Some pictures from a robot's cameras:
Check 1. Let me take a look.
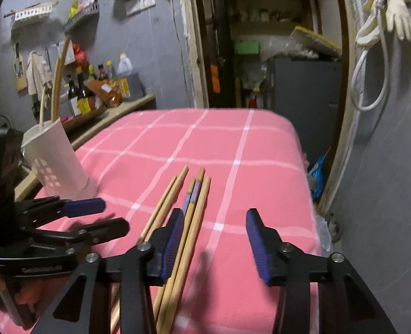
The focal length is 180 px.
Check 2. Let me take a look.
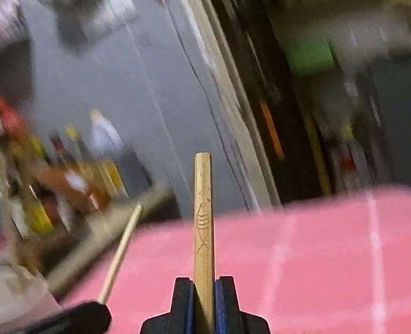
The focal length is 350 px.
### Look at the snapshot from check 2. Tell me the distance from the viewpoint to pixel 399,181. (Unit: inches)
41.3 inches, roughly.

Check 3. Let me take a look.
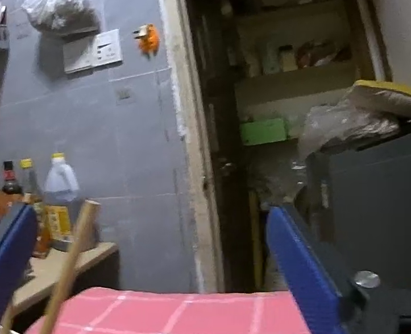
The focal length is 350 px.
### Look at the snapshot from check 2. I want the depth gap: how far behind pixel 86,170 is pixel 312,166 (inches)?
It's 26.1 inches farther away.

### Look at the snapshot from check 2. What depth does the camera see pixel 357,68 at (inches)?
I'd say 46.0 inches.

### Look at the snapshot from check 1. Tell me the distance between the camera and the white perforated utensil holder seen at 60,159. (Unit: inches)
Looks like 7.2 inches.

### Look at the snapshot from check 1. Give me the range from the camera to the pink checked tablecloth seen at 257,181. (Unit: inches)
The pink checked tablecloth seen at 257,181 sits about 8.6 inches away.

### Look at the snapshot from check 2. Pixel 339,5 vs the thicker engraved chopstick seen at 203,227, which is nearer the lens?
The thicker engraved chopstick seen at 203,227, I think.

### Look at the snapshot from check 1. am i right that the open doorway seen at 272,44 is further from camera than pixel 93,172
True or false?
True

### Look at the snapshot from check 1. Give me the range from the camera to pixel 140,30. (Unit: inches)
It's 24.9 inches away.

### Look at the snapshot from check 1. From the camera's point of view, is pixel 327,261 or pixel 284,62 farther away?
Pixel 284,62 is more distant.

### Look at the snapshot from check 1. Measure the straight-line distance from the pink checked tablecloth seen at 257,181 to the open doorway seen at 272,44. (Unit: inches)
I get 44.7 inches.

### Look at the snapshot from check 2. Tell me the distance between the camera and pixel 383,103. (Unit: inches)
Approximately 39.1 inches.

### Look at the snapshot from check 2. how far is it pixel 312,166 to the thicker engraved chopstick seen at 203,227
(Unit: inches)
I get 62.7 inches.

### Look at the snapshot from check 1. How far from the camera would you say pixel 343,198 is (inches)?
About 31.4 inches from the camera.

